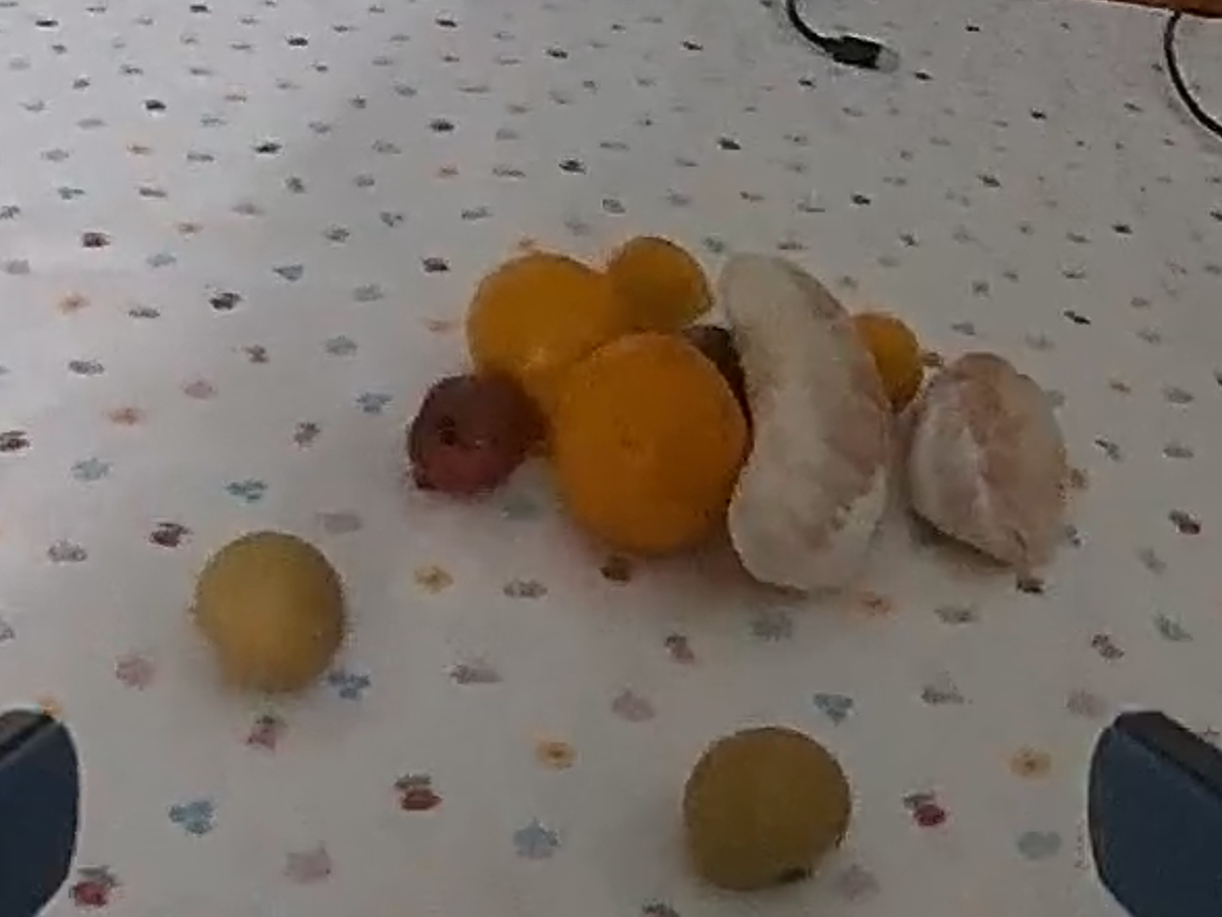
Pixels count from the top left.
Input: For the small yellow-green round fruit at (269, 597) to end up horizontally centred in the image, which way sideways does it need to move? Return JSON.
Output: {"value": "right"}
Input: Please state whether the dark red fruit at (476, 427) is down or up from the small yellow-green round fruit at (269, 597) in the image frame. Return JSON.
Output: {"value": "up"}
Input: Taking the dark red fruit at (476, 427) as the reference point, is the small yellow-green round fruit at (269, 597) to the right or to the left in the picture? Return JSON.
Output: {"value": "left"}
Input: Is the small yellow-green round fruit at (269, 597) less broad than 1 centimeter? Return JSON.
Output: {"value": false}
